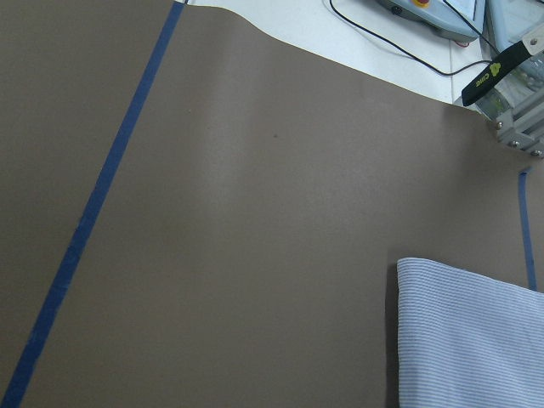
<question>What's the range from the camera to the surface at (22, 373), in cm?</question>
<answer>I'd estimate 23.2 cm.</answer>
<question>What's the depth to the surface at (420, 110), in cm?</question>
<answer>The surface at (420, 110) sits about 42.4 cm away.</answer>
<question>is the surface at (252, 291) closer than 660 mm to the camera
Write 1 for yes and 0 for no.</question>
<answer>1</answer>
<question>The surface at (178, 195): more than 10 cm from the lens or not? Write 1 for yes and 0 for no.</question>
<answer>1</answer>
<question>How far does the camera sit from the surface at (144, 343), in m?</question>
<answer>0.257 m.</answer>
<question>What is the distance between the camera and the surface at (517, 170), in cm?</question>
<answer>43.3 cm, roughly.</answer>
